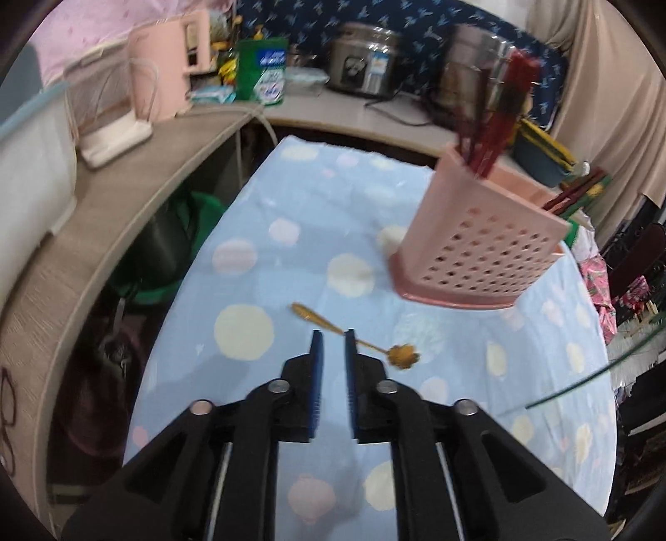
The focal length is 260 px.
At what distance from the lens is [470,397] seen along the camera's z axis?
0.643ft

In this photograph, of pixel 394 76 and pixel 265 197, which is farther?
pixel 394 76

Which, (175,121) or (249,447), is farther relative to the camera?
(175,121)

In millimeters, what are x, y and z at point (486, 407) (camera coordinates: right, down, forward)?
(149, 134, 190)

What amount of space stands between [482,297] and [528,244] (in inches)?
3.41

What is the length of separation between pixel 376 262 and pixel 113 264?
27.9 cm

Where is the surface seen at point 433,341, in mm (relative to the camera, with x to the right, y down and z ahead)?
(96, 69, 227)

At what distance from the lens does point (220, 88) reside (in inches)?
20.03

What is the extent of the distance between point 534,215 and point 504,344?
0.509 feet

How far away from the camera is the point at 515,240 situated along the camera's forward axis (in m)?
0.18

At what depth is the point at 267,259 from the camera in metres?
0.25

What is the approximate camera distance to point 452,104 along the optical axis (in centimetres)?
59.2

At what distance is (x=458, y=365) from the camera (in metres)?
0.22

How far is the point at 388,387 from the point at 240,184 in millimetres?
645

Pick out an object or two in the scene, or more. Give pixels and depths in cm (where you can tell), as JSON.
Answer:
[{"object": "gold spoon", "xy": [403, 356], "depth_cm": 21.0}, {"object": "pink kettle", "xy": [166, 67]}, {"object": "blue dotted tablecloth", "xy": [291, 233], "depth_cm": 27.8}, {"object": "pink perforated utensil holder", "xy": [478, 250], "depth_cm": 19.4}]

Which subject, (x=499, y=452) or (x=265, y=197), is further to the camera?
(x=265, y=197)

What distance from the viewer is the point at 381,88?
65.6cm

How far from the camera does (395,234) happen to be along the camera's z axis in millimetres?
307
